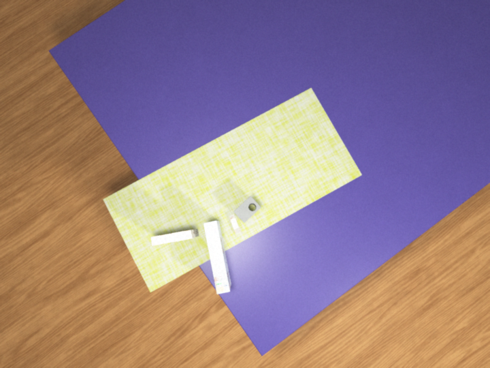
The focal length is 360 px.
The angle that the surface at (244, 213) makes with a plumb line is 90°.
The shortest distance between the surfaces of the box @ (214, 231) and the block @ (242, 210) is 1.9 inches.
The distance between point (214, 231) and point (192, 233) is 2.1 inches.
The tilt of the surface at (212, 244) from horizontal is 0°.
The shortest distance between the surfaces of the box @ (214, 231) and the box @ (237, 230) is 1.2 inches.
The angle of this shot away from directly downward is 6°.
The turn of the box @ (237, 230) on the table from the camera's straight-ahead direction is 26°.
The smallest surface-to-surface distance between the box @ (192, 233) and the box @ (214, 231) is 1.2 inches.
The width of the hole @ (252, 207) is 0.8 inches.
